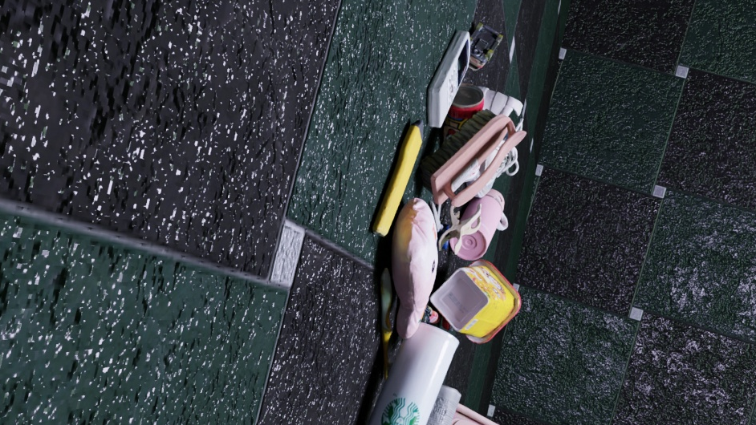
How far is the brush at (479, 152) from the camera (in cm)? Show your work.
Edges: (436, 204), (524, 130)
Physical size across the line of sight ≈ 14.6 cm
Size in the image = √((524 − 436)² + (204 − 130)²) = 115 px
Focal length ≈ 740 px
Distance from the camera = focal length × physical size ÷ size in the image = 740 × 14.6 ÷ 115 = 93.9 cm
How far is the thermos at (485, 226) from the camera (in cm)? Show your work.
Edges: (503, 196), (455, 254)
Physical size across the line of sight ≈ 13.5 cm
Size in the image = √((503 − 455)² + (254 − 196)²) = 75 px
Distance from the camera = focal length × physical size ÷ size in the image = 740 × 13.5 ÷ 75 = 133.2 cm
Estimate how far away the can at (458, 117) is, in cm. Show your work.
Edges: (471, 85), (443, 146)
Physical size across the line of sight ≈ 9.3 cm
Size in the image = √((471 − 443)² + (146 − 85)²) = 67 px
Distance from the camera = focal length × physical size ÷ size in the image = 740 × 9.3 ÷ 67 = 102.7 cm
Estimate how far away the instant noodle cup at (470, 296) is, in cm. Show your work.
Edges: (451, 274), (504, 327)
Physical size across the line of sight ≈ 12.1 cm
Size in the image = √((504 − 451)² + (327 − 274)²) = 75 px
Distance from the camera = focal length × physical size ÷ size in the image = 740 × 12.1 ÷ 75 = 119.4 cm
